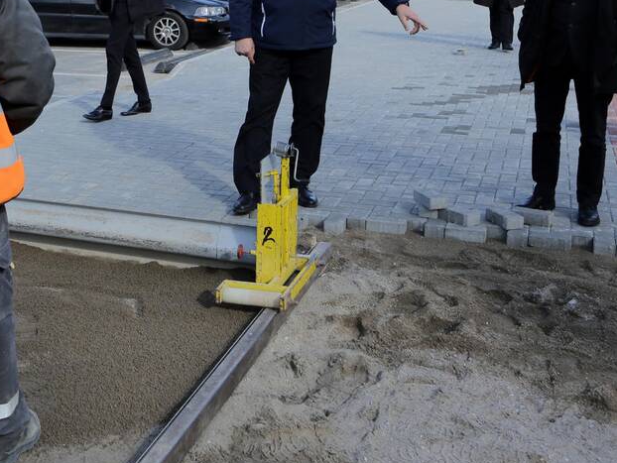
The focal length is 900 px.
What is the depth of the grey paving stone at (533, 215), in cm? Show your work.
Endpoints: (512, 211), (553, 217)
Real span ≈ 24.3 cm
Span in the image = sqrt((553 - 512)^2 + (217 - 211)^2) = 41 px
Distance = focal length * real span / span in the image = 900 * 24.3 / 41 = 533.4 cm
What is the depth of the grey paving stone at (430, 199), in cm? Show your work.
Endpoints: (413, 199), (448, 204)
Real span ≈ 21.4 cm
Span in the image = sqrt((448 - 413)^2 + (204 - 199)^2) = 35 px
Distance = focal length * real span / span in the image = 900 * 21.4 / 35 = 550.3 cm
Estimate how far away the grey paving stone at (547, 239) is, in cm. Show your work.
Endpoints: (528, 237), (572, 240)
Real span ≈ 24.8 cm
Span in the image = sqrt((572 - 528)^2 + (240 - 237)^2) = 44 px
Distance = focal length * real span / span in the image = 900 * 24.8 / 44 = 507.3 cm
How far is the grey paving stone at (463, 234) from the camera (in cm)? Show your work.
Endpoints: (444, 232), (487, 234)
Real span ≈ 24.8 cm
Span in the image = sqrt((487 - 444)^2 + (234 - 232)^2) = 43 px
Distance = focal length * real span / span in the image = 900 * 24.8 / 43 = 519.1 cm
